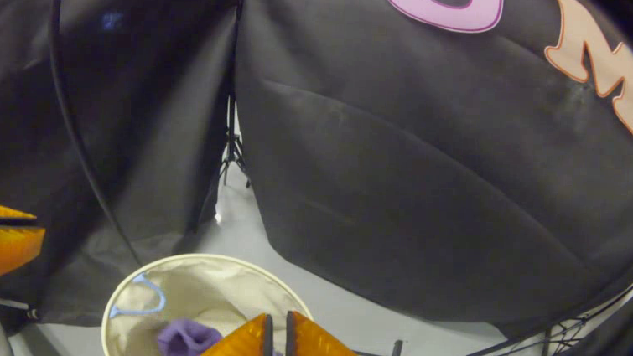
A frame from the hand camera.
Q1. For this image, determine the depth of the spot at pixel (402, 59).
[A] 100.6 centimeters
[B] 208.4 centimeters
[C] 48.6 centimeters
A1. [C]

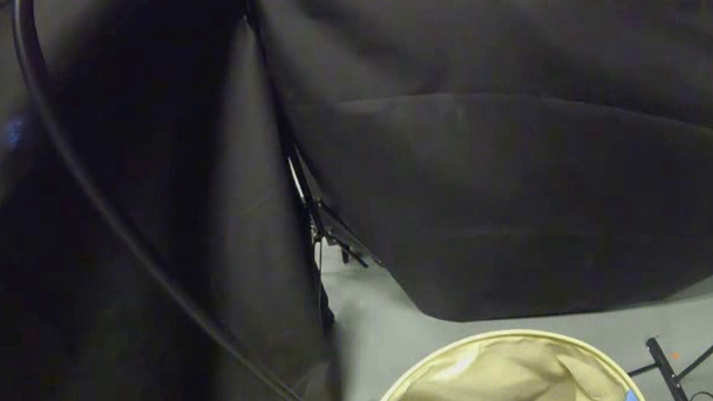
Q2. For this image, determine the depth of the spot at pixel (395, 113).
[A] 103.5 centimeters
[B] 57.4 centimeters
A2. [B]

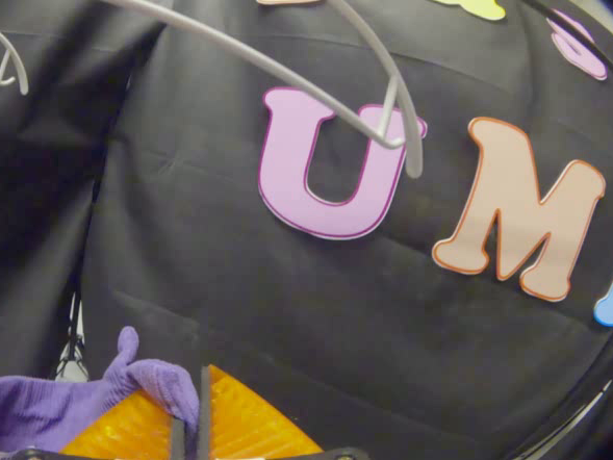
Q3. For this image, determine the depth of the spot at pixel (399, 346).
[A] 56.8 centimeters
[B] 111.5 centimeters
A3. [A]

